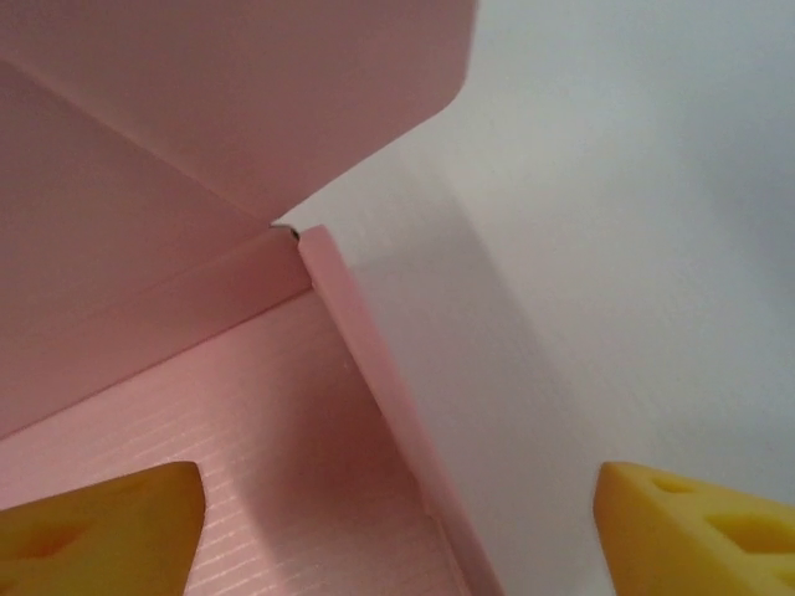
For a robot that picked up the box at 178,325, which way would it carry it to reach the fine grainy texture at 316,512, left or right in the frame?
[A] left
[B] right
B
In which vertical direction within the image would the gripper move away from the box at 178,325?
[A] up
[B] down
B
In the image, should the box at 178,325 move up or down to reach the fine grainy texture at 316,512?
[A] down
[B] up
A
